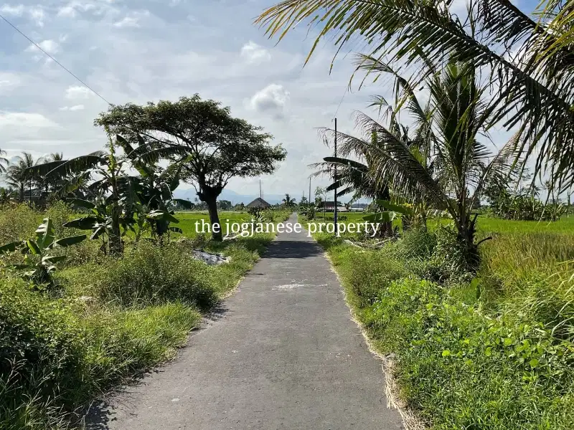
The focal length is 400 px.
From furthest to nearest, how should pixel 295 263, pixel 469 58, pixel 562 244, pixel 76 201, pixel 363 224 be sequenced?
pixel 363 224, pixel 295 263, pixel 76 201, pixel 562 244, pixel 469 58

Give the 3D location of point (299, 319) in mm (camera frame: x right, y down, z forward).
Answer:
(196, 1639, 6258)

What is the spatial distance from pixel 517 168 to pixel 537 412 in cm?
268

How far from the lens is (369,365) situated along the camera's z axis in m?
4.41

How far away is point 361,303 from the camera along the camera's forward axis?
6.84 metres

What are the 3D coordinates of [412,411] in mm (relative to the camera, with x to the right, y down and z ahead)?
(1044, 1642, 3346)

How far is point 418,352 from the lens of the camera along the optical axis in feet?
12.6

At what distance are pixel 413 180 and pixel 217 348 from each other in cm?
531

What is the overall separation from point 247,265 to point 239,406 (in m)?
8.37

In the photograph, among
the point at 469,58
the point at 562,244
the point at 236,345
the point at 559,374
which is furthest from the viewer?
the point at 562,244

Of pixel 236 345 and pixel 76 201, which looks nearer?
pixel 236 345

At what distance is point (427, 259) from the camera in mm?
9625

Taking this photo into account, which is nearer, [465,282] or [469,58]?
[469,58]

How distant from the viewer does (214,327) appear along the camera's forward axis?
5.93m

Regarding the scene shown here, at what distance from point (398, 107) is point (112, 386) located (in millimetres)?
3677

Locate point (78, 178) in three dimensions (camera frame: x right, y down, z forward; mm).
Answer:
(-5875, -1021, 11312)

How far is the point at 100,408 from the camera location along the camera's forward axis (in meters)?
3.41

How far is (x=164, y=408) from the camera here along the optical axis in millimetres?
3453

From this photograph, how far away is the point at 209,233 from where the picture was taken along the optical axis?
23.1m

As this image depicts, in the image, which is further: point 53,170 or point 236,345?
point 53,170

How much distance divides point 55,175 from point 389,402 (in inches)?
452

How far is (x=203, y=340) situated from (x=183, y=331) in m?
0.36

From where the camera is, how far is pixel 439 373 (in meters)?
3.39
